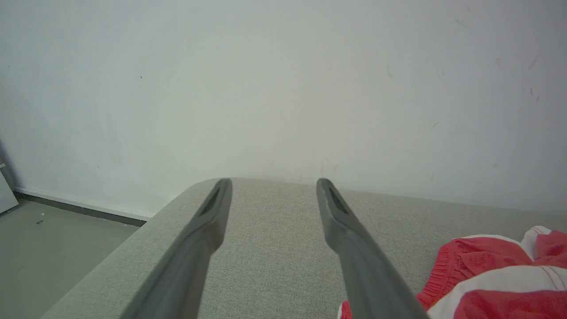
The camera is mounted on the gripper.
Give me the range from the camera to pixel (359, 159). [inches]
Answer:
about 21.0in
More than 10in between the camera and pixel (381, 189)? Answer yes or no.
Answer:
yes
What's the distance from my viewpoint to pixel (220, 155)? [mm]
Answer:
about 615mm
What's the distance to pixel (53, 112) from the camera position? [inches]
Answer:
about 26.3in
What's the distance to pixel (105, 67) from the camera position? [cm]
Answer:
about 56.5cm
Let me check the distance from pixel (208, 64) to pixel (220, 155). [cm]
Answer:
about 23.9cm
